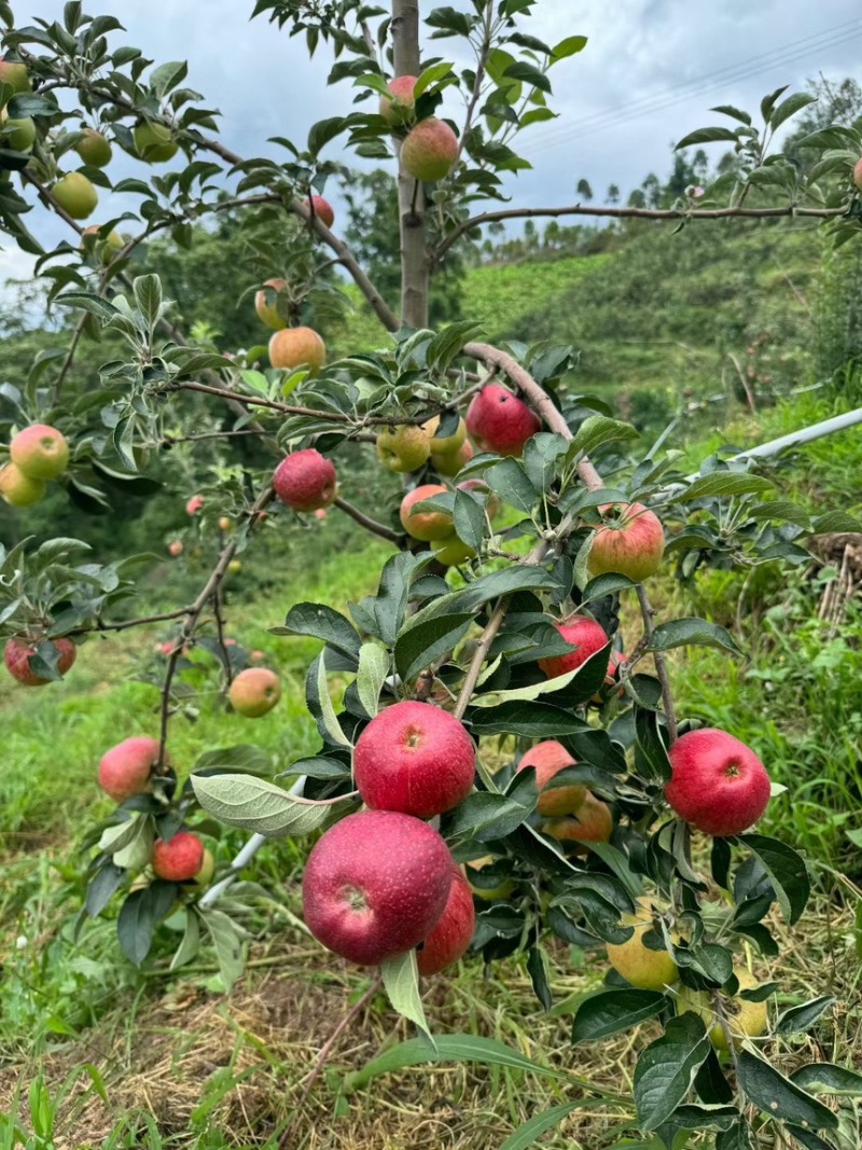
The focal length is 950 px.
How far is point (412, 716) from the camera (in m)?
0.512
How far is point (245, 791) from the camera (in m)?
0.511
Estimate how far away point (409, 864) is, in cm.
47.0
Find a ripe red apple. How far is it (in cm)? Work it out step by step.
Position in the image: (376, 886)
Opposite edges: (325, 945), (427, 823)
Apparent size = √((427 − 325)² + (945 − 823)²) = 159 px
Physical size ≈ 7.9 cm
Depth = focal length × physical size ÷ apparent size = 950 × 7.9 ÷ 159 = 47.2 cm
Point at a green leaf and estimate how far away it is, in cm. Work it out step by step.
Position in the image: (780, 1095)
Opposite edges: (737, 1065), (833, 1130)
Apparent size = √((833 − 737)² + (1130 − 1065)²) = 116 px
Physical size ≈ 6.8 cm
Depth = focal length × physical size ÷ apparent size = 950 × 6.8 ÷ 116 = 55.7 cm
